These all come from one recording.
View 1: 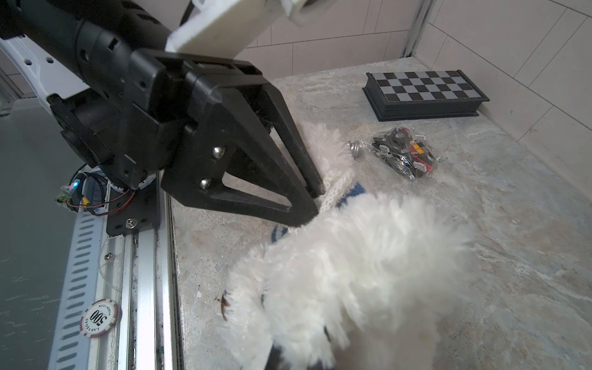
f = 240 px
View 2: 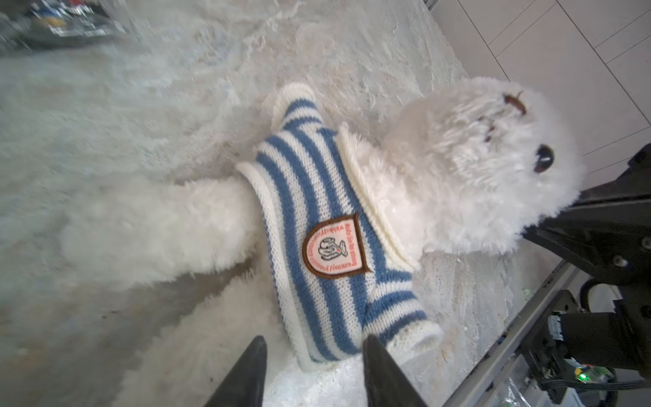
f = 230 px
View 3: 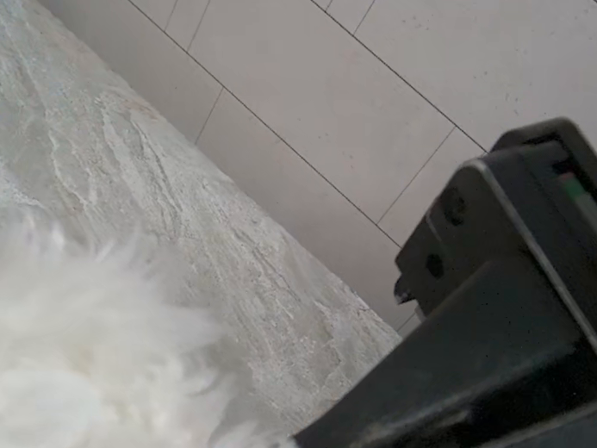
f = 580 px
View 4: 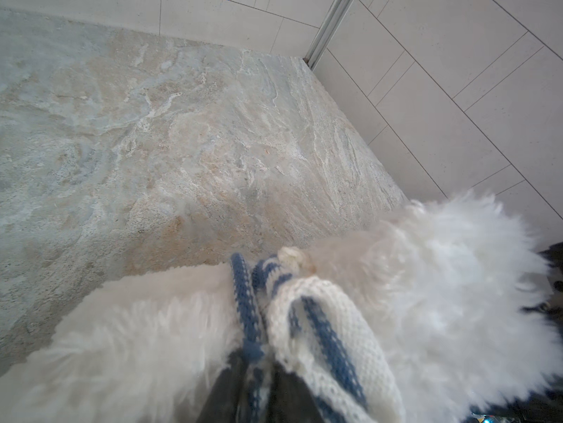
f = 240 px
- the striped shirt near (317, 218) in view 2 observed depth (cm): 13.7
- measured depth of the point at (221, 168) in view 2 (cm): 21.5
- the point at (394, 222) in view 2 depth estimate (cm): 14.3
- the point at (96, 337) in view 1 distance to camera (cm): 26.6
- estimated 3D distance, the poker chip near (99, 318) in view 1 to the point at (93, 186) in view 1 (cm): 19.9
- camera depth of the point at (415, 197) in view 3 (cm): 68.6
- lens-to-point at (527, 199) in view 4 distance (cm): 53.2
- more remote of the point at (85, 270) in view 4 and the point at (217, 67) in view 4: point at (217, 67) in view 4
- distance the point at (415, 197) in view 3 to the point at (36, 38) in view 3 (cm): 44.7
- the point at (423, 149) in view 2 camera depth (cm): 14.5
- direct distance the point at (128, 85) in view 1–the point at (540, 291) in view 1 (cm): 51.3
